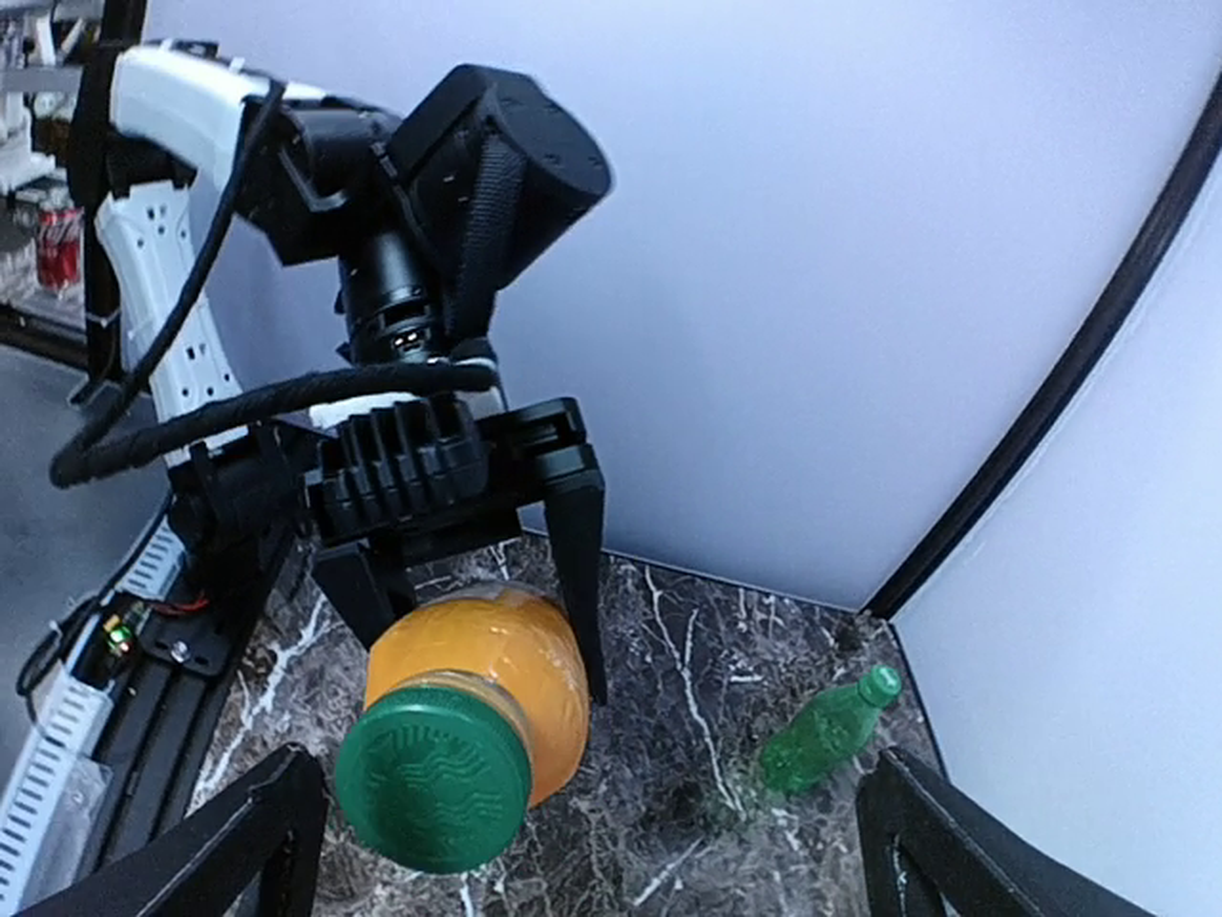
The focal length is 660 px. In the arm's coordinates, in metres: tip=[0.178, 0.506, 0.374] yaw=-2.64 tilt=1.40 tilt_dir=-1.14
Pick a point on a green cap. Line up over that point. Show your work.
Green cap: at (430, 768)
Going straight down, the gripper lands at: (524, 859)
Offset right in the picture ≈ -0.023 m
Offset up in the picture ≈ 0.013 m
Picture right, in the arm's axes = (cos(yaw), sin(yaw)) = (cos(-2.64), sin(-2.64)) = (-0.877, -0.481)
Picture up, in the arm's axes = (-sin(yaw), cos(yaw)) = (0.481, -0.877)
Move = offset right · picture right + offset up · picture up = -0.023 · (-0.877, -0.481) + 0.013 · (0.481, -0.877) = (0.026, 0.000) m
New position = tip + move = (0.178, 0.506) + (0.026, 0.000) = (0.204, 0.506) m
Length of the move = √(0.026² + 0.000²) = 0.026 m
Lined up before the move (within 0.02 m)? 0.026 ≥ 0.02, so no
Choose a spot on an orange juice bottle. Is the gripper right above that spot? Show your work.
Orange juice bottle: at (468, 734)
Going straight down, the gripper lands at: (524, 859)
Offset right in the picture ≈ -0.018 m
Offset up in the picture ≈ 0.018 m
Picture right, in the arm's axes = (cos(yaw), sin(yaw)) = (cos(-2.64), sin(-2.64)) = (-0.877, -0.481)
Picture up, in the arm's axes = (-sin(yaw), cos(yaw)) = (0.481, -0.877)
Move = offset right · picture right + offset up · picture up = -0.018 · (-0.877, -0.481) + 0.018 · (0.481, -0.877) = (0.024, -0.007) m
New position = tip + move = (0.178, 0.506) + (0.024, -0.007) = (0.202, 0.499) m
Length of the move = √(0.024² + (-0.007)²) = 0.025 m
Lined up (within 0.02 m)? 0.025 ≥ 0.02, so no
